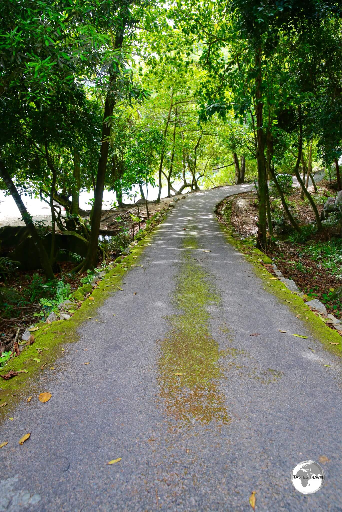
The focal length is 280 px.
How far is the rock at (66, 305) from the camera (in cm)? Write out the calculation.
Opposite edges: (58, 305), (76, 306)
Physical size ≈ 26.8 cm
Apparent size = √((76 - 58)² + (306 - 305)²) = 18 px
Distance from the camera = focal length × physical size / apparent size = 280 × 26.8 / 18 = 416.9 cm
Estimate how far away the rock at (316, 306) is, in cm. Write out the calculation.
Opposite edges: (305, 302), (327, 313)
Physical size ≈ 36.3 cm
Apparent size = √((327 - 305)² + (313 - 302)²) = 25 px
Distance from the camera = focal length × physical size / apparent size = 280 × 36.3 / 25 = 406.6 cm
